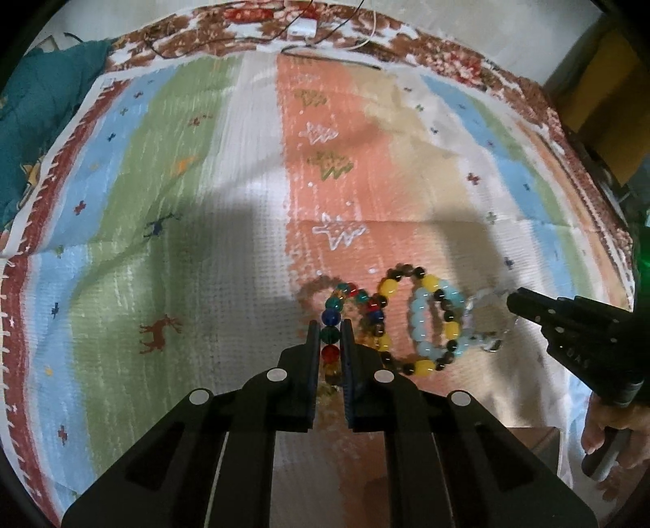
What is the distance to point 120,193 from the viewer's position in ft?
0.561

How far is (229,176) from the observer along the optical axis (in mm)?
194

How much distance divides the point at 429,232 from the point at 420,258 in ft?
0.111

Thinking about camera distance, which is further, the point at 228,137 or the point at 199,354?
the point at 228,137

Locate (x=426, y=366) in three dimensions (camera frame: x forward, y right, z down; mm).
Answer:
(156, 68, 69)

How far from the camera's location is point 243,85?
0.870 ft

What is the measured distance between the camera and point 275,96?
10.25 inches

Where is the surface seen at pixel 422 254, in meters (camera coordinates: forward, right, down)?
(0.204, 0.080, -0.012)

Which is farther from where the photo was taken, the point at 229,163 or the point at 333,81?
the point at 333,81

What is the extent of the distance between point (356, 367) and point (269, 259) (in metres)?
0.115

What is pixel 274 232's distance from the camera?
7.36 inches

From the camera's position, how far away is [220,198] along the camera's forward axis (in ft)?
0.578

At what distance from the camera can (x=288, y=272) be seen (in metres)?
0.175

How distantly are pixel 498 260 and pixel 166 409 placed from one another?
325 mm

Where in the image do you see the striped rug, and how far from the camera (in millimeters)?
(195,170), 192 millimeters

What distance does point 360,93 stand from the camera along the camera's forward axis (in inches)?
12.01

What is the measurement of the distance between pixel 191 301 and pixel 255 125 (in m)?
0.197

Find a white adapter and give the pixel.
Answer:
(302, 28)

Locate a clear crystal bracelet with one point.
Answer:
[491, 321]

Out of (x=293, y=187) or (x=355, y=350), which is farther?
(x=293, y=187)
